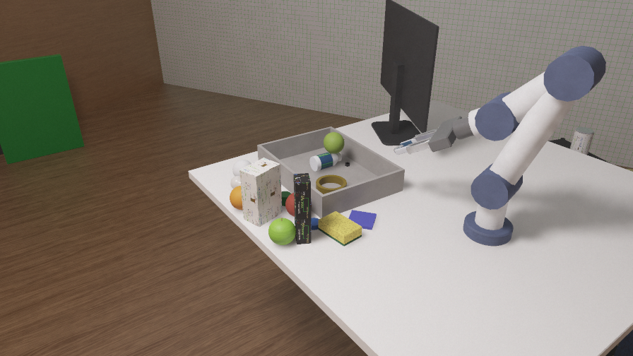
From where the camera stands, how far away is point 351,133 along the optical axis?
6.128 feet

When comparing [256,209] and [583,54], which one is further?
[256,209]

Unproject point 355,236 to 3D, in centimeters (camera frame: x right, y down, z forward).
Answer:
(10.3, 15.3, 124.0)

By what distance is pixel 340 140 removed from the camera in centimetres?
154.6

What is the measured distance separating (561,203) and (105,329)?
6.536ft

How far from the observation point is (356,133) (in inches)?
73.30

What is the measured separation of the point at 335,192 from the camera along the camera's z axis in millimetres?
1318

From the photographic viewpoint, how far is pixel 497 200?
1.163 metres

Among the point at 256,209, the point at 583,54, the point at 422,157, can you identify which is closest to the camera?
the point at 583,54

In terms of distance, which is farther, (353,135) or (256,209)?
(353,135)

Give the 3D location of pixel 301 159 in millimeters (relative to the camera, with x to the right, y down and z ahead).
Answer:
(-53, -66, 1659)

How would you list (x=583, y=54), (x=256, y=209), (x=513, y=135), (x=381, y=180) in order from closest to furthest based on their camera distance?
(x=583, y=54)
(x=513, y=135)
(x=256, y=209)
(x=381, y=180)

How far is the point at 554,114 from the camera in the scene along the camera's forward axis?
3.352ft

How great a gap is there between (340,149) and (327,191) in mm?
190

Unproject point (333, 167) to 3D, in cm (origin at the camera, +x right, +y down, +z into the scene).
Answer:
(5.6, -3.5, 160.3)

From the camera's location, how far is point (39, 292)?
2.428 m

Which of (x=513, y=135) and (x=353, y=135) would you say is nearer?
(x=513, y=135)

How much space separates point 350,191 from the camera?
1.349m

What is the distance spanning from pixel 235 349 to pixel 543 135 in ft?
5.274

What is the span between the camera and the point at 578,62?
36.92 inches

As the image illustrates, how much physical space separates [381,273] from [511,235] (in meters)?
0.372

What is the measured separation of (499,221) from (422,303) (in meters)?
0.339

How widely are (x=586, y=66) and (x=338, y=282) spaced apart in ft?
2.259
